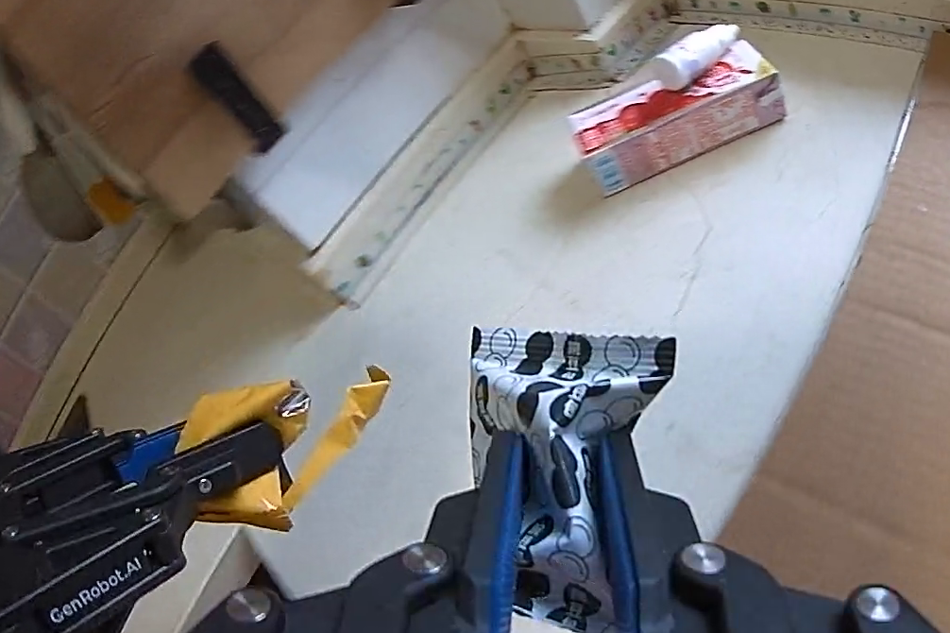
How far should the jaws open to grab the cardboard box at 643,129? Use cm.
4.5
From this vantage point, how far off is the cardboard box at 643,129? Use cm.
33.9
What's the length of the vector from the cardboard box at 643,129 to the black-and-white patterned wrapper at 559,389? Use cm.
25.9
